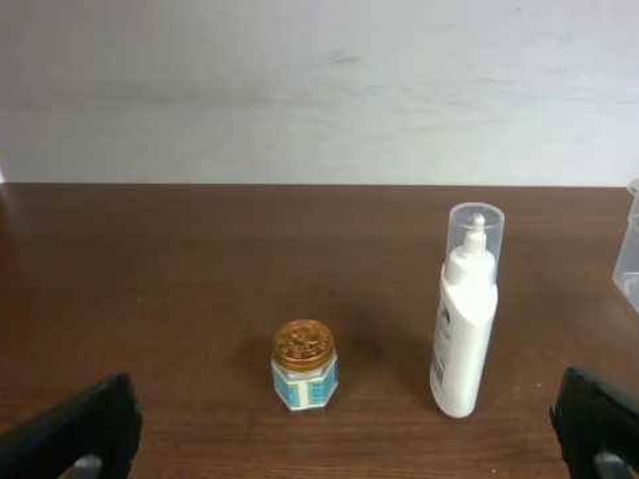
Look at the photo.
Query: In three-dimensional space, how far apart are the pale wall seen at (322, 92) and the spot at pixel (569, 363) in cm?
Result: 43.0 cm
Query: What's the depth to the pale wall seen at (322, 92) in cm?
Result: 57.3 cm
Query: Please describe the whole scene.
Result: A dark brown wooden surface stretches across the view in front of a pale wall. A small jar with an orange-brown lid and a white bottle with a clear cap stand on it, and part of a clear object is visible at the right edge. Two dark gripper fingers enter from the lower corners.
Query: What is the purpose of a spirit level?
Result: A spirit level is used to check whether a surface is horizontal or vertical.
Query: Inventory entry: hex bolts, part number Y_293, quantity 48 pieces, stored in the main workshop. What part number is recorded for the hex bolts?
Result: Part number Y_293
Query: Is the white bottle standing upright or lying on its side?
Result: The white bottle is standing upright.
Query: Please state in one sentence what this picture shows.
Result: The picture shows a small jar and a slender white bottle on a dark brown wooden surface, with parts of a dark gripper visible at the lower corners.
